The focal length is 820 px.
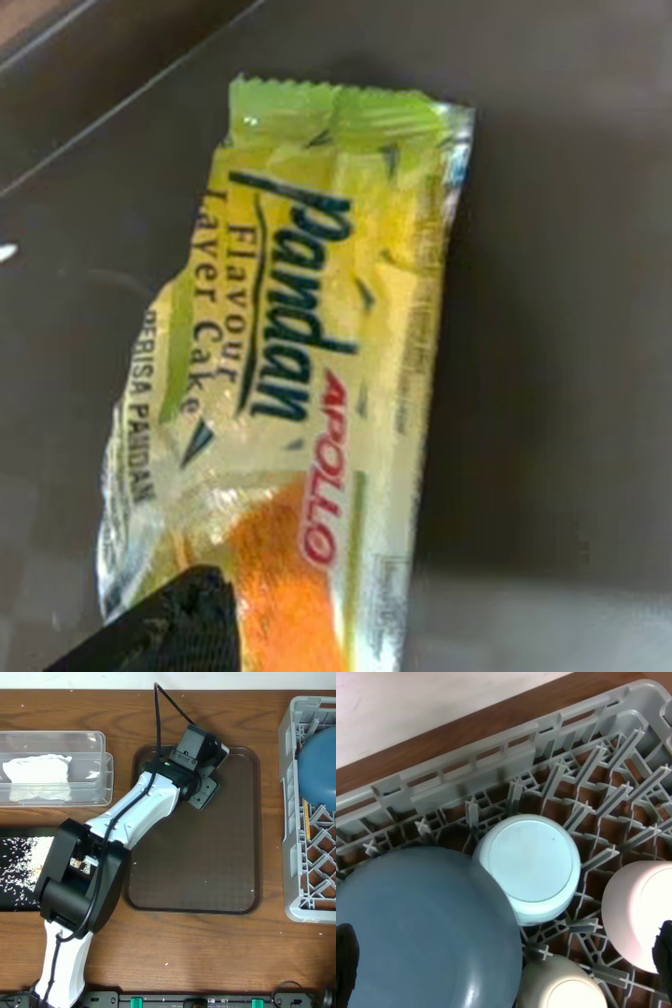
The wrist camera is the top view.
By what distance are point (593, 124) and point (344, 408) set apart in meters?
0.067

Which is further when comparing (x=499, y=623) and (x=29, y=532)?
(x=29, y=532)

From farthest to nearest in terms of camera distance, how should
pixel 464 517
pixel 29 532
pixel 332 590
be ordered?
pixel 29 532 > pixel 464 517 > pixel 332 590

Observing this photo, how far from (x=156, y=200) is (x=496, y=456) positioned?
79 millimetres

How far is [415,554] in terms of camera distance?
14.3 centimetres

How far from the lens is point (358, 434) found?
0.121 metres

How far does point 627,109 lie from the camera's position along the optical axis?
0.137 meters

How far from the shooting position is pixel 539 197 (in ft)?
0.461

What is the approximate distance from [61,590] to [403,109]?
0.107 meters

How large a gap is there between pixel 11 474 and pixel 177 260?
5.1 centimetres

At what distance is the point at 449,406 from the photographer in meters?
0.143

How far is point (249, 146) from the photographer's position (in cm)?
13.7

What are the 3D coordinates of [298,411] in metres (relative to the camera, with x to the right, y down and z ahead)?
(-0.005, 0.011, 0.123)

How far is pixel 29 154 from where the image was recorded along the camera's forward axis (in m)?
0.169

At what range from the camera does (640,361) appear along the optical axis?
0.439 feet

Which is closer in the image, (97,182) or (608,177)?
(608,177)

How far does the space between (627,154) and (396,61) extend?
0.150 ft

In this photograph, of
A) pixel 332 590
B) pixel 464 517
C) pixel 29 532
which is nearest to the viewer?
pixel 332 590

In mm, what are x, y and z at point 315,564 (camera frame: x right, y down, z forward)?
(-2, 33, 119)

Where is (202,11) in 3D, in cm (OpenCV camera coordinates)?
(-2.5, -6.2, 16.0)

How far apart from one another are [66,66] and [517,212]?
0.093 meters

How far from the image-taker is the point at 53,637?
6.33 inches

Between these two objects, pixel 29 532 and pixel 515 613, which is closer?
pixel 515 613
